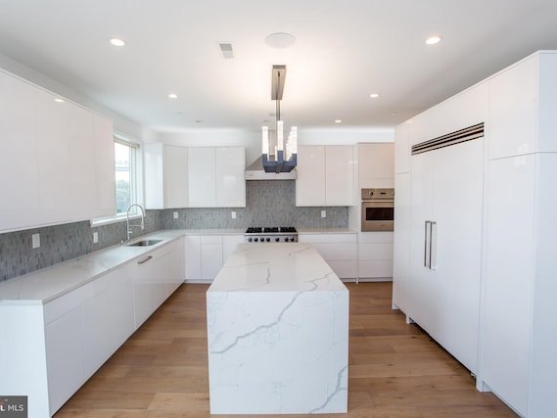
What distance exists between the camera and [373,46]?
7.08 ft

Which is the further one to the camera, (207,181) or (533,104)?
(207,181)

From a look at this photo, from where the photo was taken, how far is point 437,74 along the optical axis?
269 cm

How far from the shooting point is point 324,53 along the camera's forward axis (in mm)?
2255

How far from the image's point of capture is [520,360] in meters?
1.82

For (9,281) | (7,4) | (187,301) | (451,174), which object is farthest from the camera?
(187,301)

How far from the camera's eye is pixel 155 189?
4534mm

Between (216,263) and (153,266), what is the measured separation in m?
1.34

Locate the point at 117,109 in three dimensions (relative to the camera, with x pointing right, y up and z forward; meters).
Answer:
(-2.04, 1.27, 3.64)

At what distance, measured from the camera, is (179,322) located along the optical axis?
3326 millimetres

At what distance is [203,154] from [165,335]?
2877 mm

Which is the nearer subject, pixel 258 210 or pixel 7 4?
pixel 7 4

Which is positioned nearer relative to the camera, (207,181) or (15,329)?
(15,329)

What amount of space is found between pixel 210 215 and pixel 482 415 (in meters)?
4.35

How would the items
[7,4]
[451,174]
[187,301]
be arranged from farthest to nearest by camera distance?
1. [187,301]
2. [451,174]
3. [7,4]

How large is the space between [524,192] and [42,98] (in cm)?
323

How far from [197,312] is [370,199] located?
3087mm

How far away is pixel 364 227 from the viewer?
4699mm

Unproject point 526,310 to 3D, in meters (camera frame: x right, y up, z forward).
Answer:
(1.49, -0.61, 1.77)

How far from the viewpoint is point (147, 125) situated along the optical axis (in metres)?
4.63

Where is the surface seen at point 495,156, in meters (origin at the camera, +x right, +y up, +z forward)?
(1.48, 0.36, 2.01)

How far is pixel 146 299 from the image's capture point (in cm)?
324

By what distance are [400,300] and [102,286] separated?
10.3 feet
